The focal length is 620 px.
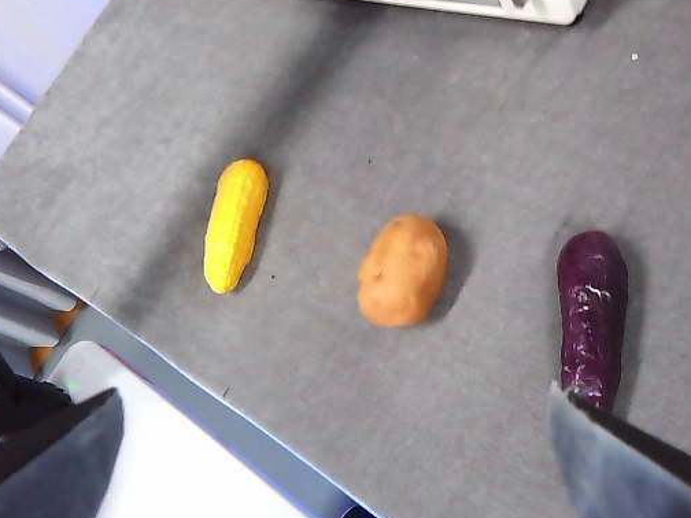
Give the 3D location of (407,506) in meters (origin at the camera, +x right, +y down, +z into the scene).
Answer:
(0.044, 0.176, 0.432)

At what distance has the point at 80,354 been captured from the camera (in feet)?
2.089

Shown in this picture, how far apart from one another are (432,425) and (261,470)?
5.88 inches

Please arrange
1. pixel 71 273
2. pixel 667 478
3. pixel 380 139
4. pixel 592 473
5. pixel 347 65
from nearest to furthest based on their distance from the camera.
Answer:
pixel 667 478
pixel 592 473
pixel 380 139
pixel 347 65
pixel 71 273

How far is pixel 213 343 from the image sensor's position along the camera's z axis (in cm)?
56.7

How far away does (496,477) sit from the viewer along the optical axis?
1.361 ft

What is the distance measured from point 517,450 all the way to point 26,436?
14.63 inches

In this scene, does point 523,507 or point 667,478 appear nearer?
point 667,478

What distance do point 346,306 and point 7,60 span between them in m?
1.250

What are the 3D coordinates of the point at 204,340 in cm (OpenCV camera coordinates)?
(-13.1, 7.6, 57.2)

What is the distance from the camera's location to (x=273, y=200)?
60.7cm

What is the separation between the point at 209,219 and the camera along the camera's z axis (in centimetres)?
63.6

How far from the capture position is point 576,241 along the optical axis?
426 millimetres

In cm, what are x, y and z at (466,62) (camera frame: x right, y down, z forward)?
(11.0, -17.9, 57.1)

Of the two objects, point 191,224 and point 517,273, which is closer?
point 517,273

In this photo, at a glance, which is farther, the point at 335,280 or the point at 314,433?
the point at 335,280

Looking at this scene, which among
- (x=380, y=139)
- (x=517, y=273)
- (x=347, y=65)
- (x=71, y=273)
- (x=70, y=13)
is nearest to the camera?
(x=517, y=273)

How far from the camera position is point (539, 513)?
1.296ft

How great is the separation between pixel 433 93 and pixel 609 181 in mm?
183

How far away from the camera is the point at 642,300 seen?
0.422m

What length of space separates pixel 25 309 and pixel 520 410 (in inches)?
62.35

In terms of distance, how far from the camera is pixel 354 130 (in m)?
0.598

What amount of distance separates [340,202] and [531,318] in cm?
20.8
